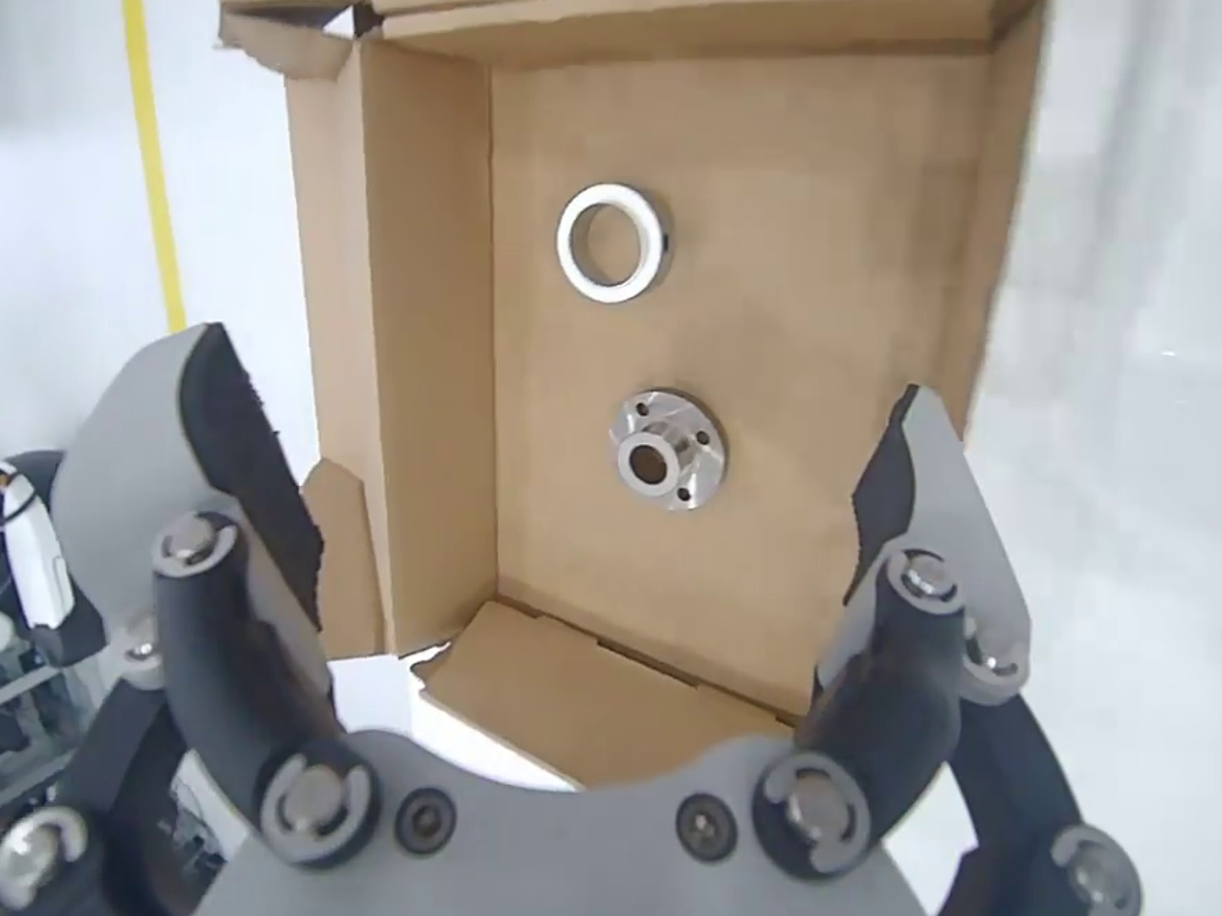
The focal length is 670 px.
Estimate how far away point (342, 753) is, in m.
0.062
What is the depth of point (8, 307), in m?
2.344
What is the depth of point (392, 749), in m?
0.065
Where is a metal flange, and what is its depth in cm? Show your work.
Position in the image: (664, 451)
Edges: (612, 450), (727, 450)
Size in the image = 727 - 612 = 115 px
Physical size: about 4.9 cm
Depth = focal length * physical size / size in the image = 670 * 4.9 / 115 = 28.5 cm
